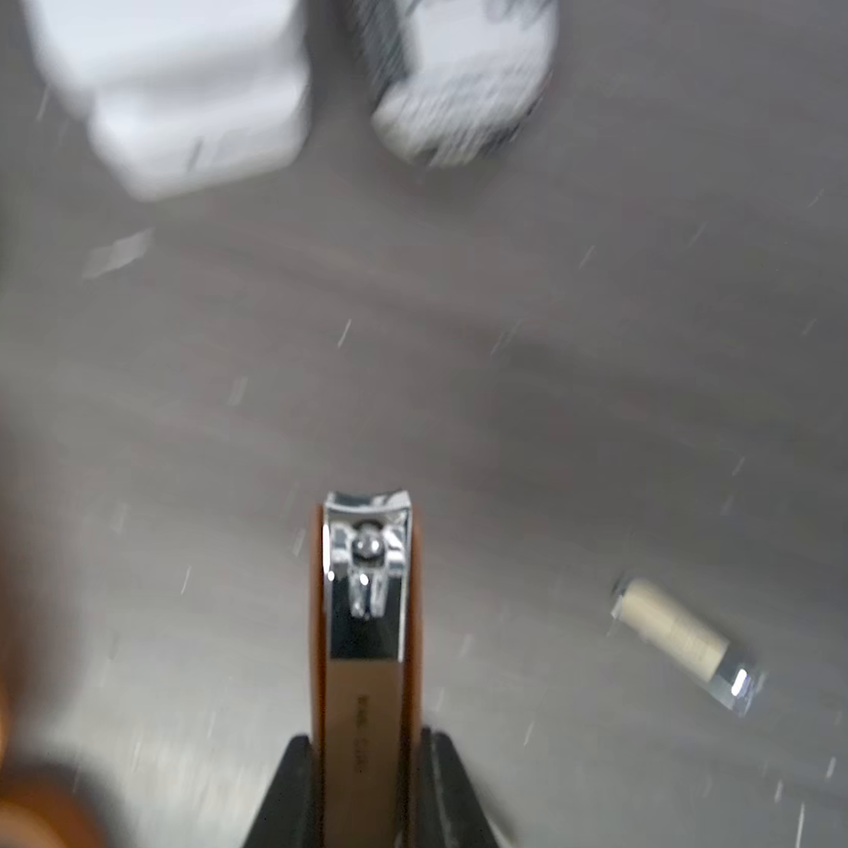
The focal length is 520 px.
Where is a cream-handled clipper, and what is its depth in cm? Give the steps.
Pixel: (649, 608)
Edges: (617, 585), (754, 694)
Apparent size = sqrt((754 - 617)^2 + (694 - 585)^2) = 175 px
Physical size: about 5.8 cm
Depth = focal length * physical size / apparent size = 520 * 5.8 / 175 = 17.2 cm
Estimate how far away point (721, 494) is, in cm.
18.7
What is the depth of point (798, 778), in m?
0.184
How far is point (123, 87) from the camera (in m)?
0.133
